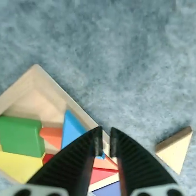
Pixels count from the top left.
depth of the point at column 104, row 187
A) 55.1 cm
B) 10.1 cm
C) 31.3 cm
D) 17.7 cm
D) 17.7 cm
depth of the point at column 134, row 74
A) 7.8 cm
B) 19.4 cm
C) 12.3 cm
C) 12.3 cm
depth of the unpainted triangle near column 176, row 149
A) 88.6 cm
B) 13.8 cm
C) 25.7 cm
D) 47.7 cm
B) 13.8 cm
